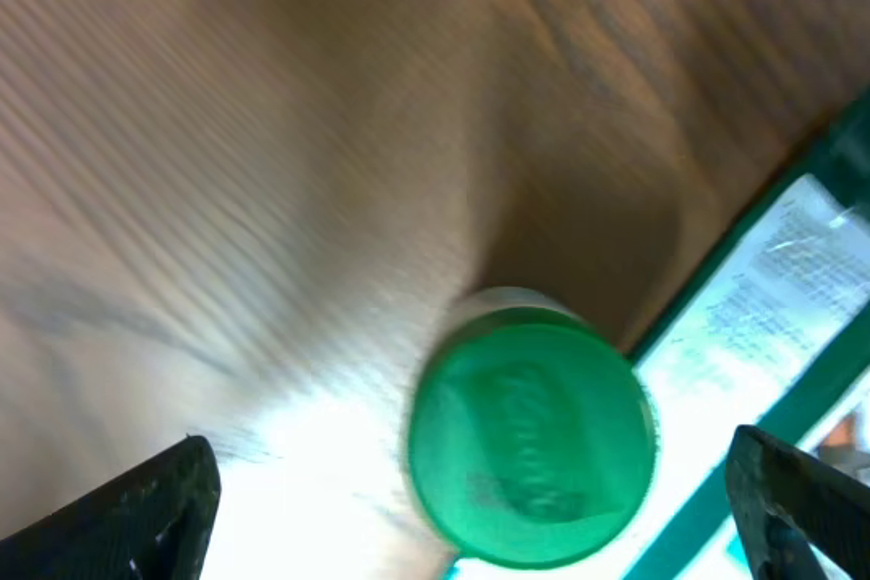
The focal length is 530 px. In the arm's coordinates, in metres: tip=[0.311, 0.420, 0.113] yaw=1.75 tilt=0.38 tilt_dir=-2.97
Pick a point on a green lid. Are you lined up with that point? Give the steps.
Green lid: pixel (533, 439)
Going straight down, the gripper lands at: (461, 412)
Offset right in the picture ≈ 0.018 m
Offset up in the picture ≈ -0.006 m
Picture right, in the arm's axes = (cos(yaw), sin(yaw)) = (cos(1.75), sin(1.75)) = (-0.178, 0.984)
Picture up, in the arm's axes = (-sin(yaw), cos(yaw)) = (-0.984, -0.178)
Move = offset right × picture right + offset up × picture up = 0.018 × (-0.178, 0.984) + (-0.006) × (-0.984, -0.178) = (0.003, 0.019) m
New position = tip + move = (0.311, 0.420) + (0.003, 0.019) = (0.314, 0.439) m
Length of the move = √(0.003² + 0.019²) = 0.019 m
Lined up (within 0.02 m)? 0.019 < 0.02, so yes
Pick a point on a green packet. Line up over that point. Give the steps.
Green packet: pixel (799, 345)
Going straight down, the gripper lands at: (461, 412)
Offset right in the picture ≈ 0.129 m
Offset up in the picture ≈ 0.009 m
Picture right, in the arm's axes = (cos(yaw), sin(yaw)) = (cos(1.75), sin(1.75)) = (-0.178, 0.984)
Picture up, in the arm's axes = (-sin(yaw), cos(yaw)) = (-0.984, -0.178)
Move = offset right × picture right + offset up × picture up = 0.129 × (-0.178, 0.984) + 0.009 × (-0.984, -0.178) = (-0.032, 0.125) m
New position = tip + move = (0.311, 0.420) + (-0.032, 0.125) = (0.279, 0.545) m
Length of the move = √((-0.032)² + 0.125²) = 0.129 m
Lined up to begin with (within 0.02 m)? 0.129 ≥ 0.02, so no
